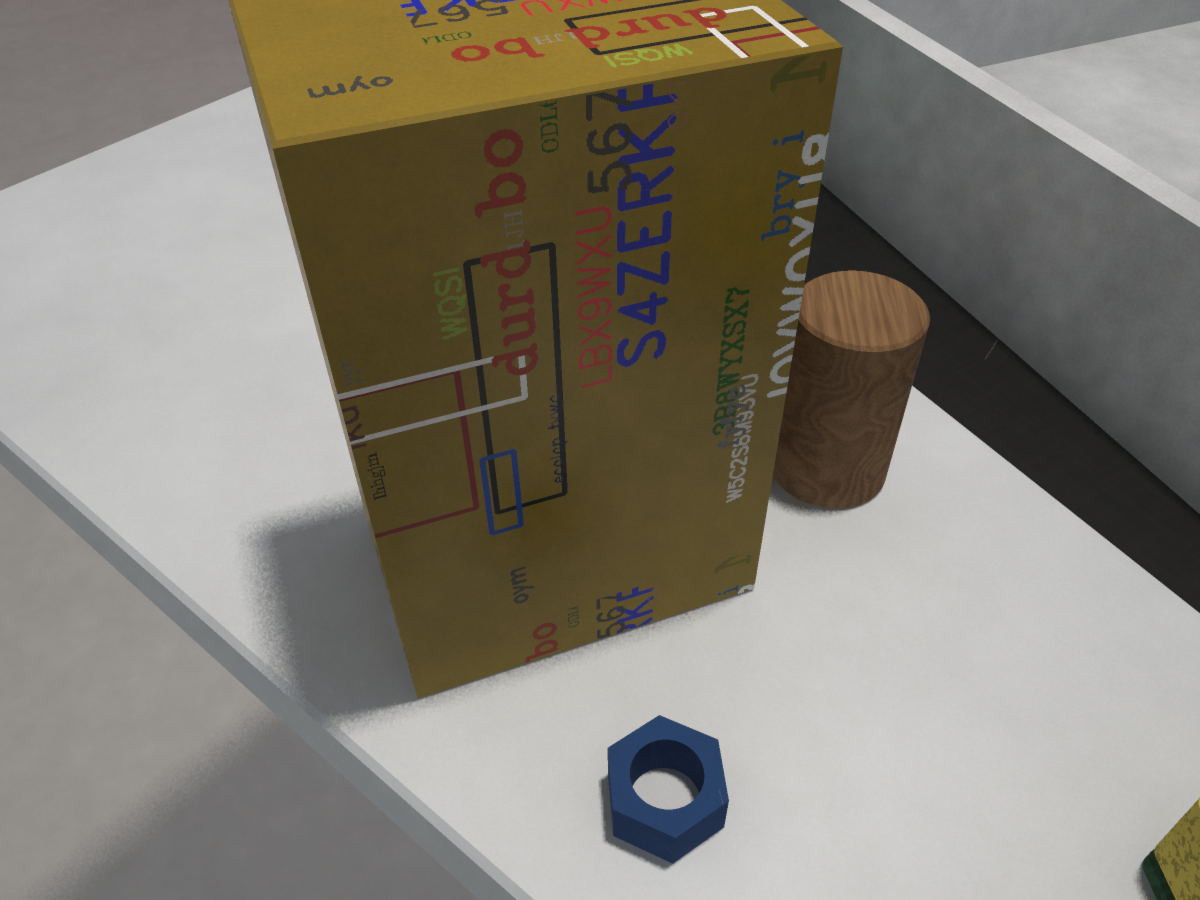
- Distance of the box located at (549, 293) relative to the cylinder located at (848, 386)?
A) 2.7 centimetres
B) 11.1 centimetres
C) 4.3 centimetres
D) 6.9 centimetres
- B)
- Depth estimate for the cylinder located at (848, 386), please.
A) 26.1 centimetres
B) 52.8 centimetres
- A)
- Estimate how far from the lens the nut located at (682, 757) is.
A) 23.0 centimetres
B) 42.4 centimetres
C) 78.0 centimetres
D) 12.5 centimetres
- A)
- Is the camera more than 30 centimetres away from the box located at (549, 293)?
A) Yes
B) No
- B)
- Next: depth of the spot at pixel (1125, 88) minus depth of the spot at pixel (564, 161).
A) 103.1 centimetres
B) 32.4 centimetres
C) 57.8 centimetres
D) 18.1 centimetres
- B)
